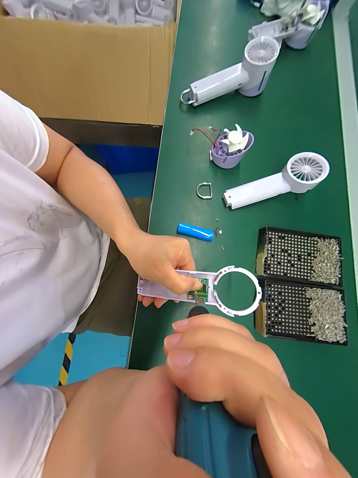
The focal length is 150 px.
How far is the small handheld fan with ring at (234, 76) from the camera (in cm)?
31.8
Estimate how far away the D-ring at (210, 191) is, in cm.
30.8
